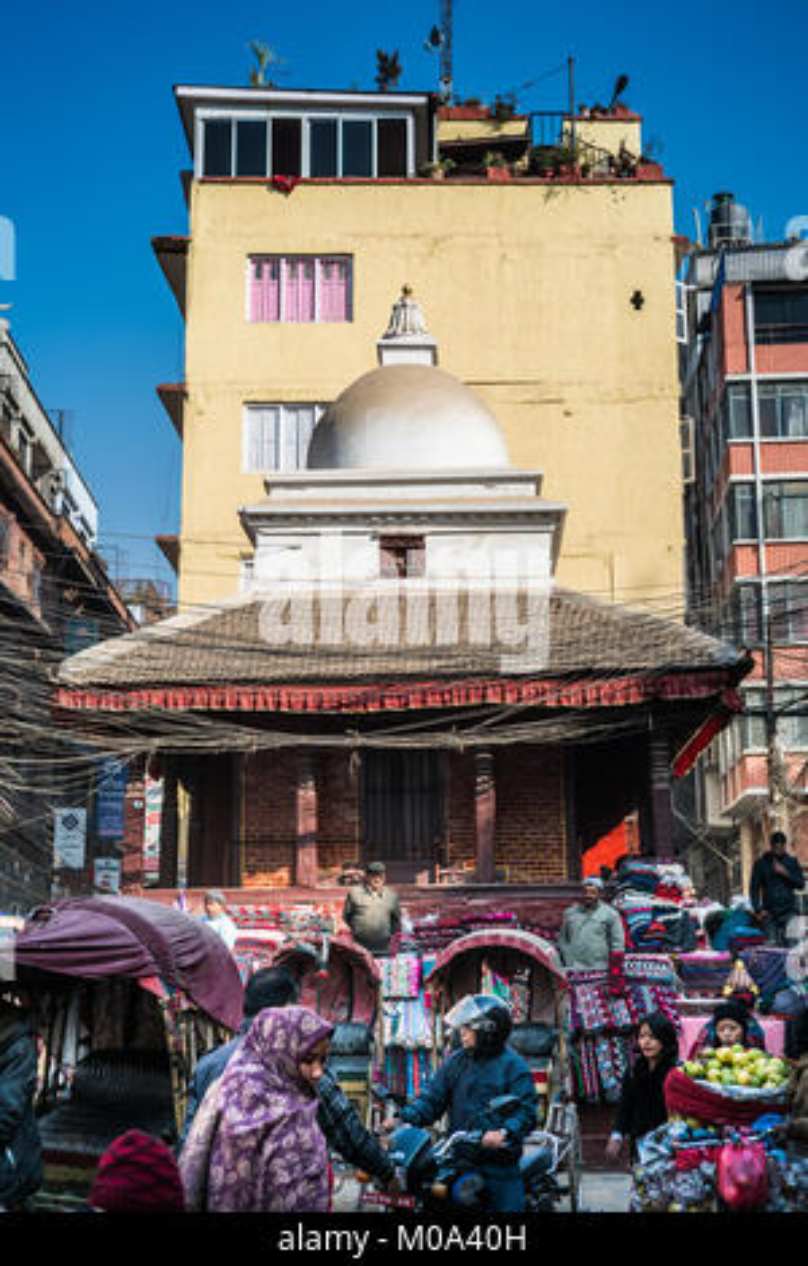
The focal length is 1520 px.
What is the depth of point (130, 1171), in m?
5.238
